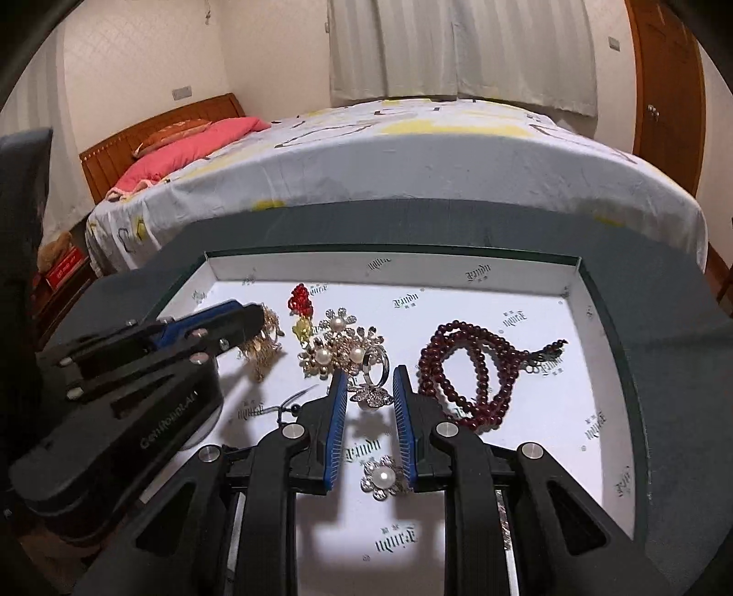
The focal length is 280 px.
- viewer distance to the spot at (412, 446): 7.4 cm
- the spot at (595, 193) distance from the spot at (130, 295): 66.9 cm
- distant one of the spot at (231, 125), the spot at (595, 193): The spot at (231, 125)
- the spot at (467, 308) z-depth: 18.3 cm
- the spot at (130, 295) camera range: 28.3 cm
